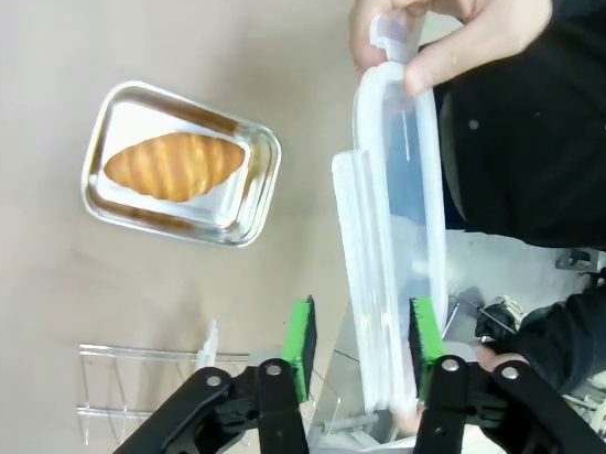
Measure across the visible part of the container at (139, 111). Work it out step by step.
True span ~ 13.3 cm
Opposite edges: (162, 234), (199, 104)
Span in the image = sqrt((199 - 162)**2 + (234 - 104)**2) = 135 px
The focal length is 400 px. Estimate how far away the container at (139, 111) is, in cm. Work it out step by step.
Distance = focal length * true span / span in the image = 400 * 13.3 / 135 = 39.4 cm
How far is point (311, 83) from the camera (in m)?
0.46
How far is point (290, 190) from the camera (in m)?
0.46
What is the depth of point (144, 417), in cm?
39.9
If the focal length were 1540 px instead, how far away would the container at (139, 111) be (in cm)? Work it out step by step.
Distance = focal length * true span / span in the image = 1540 * 13.3 / 135 = 151.7 cm
